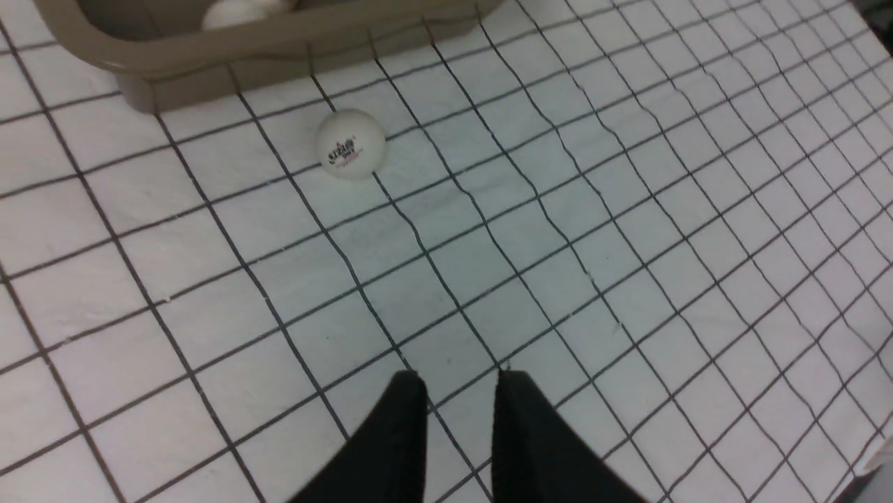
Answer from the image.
the ball width (real)	4.0 centimetres
the ball distance to camera	35.4 centimetres
